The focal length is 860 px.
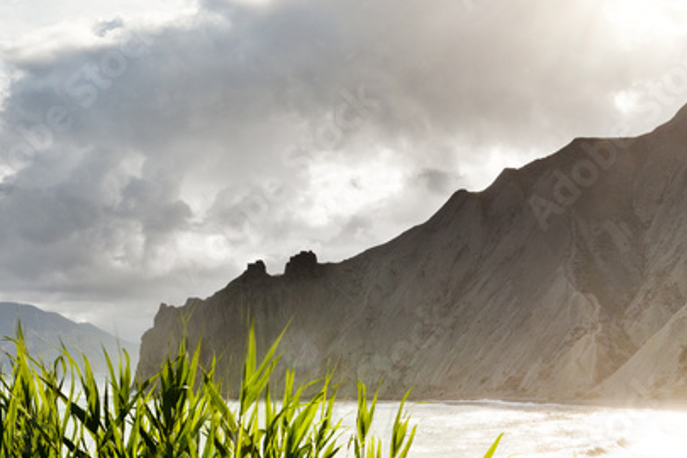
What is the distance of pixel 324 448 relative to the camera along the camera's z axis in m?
4.66

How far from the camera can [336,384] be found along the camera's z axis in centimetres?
439

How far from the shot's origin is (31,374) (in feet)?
14.6

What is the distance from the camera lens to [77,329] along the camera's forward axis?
7.02m

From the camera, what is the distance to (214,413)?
4.49 meters

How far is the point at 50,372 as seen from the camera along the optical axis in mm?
4649

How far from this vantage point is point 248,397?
4529 mm

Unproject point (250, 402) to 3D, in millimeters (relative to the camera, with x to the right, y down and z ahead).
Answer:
(-461, 891, 4590)

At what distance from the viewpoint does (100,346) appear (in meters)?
4.81

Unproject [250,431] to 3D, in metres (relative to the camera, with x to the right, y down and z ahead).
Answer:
(-0.45, 1.01, 4.47)

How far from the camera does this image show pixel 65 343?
4944 millimetres

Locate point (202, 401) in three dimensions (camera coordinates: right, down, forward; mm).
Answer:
(-695, 869, 4552)
